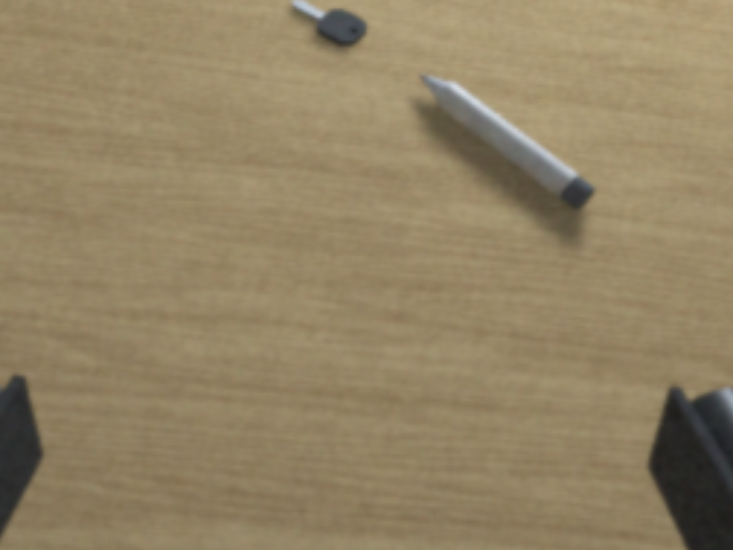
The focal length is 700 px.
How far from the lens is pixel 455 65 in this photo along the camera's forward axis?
0.347 m

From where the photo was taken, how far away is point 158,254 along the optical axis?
257 mm

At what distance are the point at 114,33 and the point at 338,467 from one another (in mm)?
224

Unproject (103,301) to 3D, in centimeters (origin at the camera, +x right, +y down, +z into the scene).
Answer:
(-9.2, 0.9, 24.3)

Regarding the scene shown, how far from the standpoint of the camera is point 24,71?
29.6 cm

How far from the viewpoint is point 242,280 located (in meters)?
0.257

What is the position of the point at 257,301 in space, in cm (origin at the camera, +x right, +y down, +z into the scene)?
(-4.0, 0.9, 25.4)

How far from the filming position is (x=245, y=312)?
25.1cm

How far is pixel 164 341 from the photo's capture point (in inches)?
9.42

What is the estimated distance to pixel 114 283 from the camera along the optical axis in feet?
0.813

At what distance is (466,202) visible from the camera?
11.70 inches
